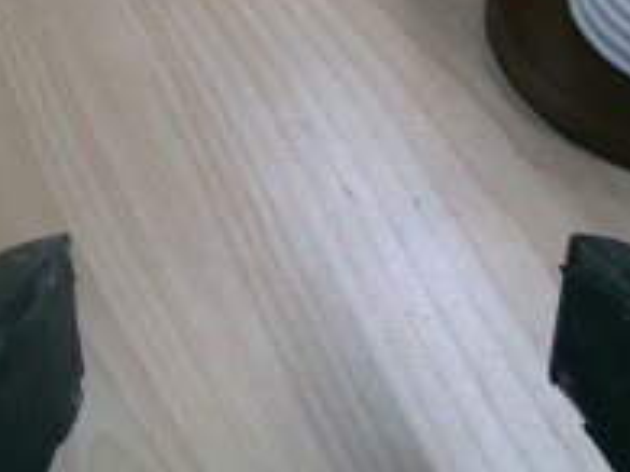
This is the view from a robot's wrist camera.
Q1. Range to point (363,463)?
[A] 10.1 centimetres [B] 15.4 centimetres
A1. B

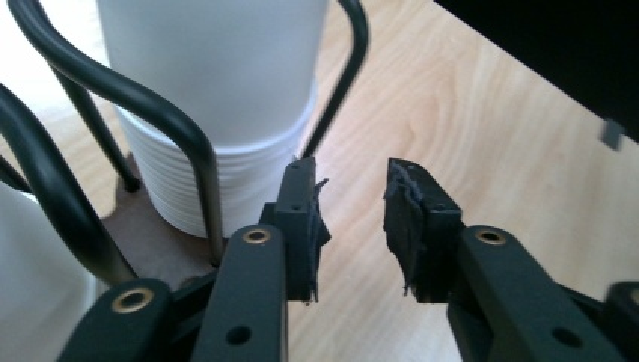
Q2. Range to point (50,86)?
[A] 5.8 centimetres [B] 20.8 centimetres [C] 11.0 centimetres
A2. B

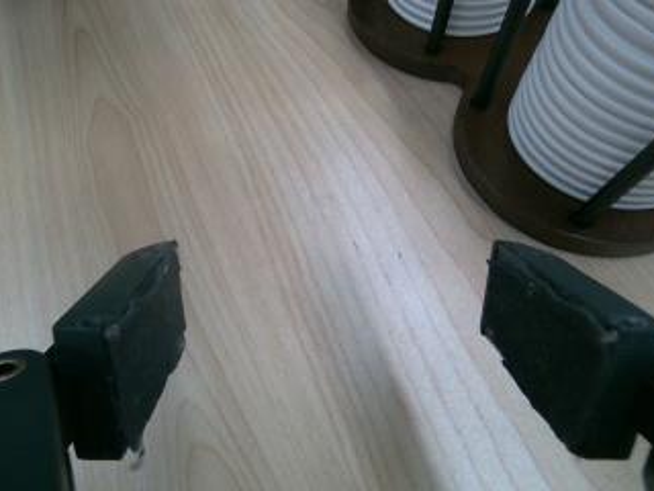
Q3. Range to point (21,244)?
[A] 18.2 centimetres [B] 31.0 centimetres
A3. A

